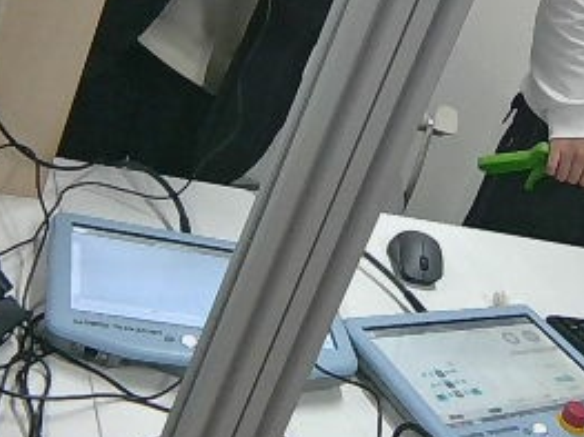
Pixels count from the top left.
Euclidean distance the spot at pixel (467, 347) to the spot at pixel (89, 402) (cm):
42.9
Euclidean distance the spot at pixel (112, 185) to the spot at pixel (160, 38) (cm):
30.0
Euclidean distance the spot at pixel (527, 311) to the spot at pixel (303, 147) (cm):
80.5
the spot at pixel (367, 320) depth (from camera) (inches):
44.5
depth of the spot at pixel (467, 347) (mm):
1154
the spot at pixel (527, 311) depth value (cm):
127.1
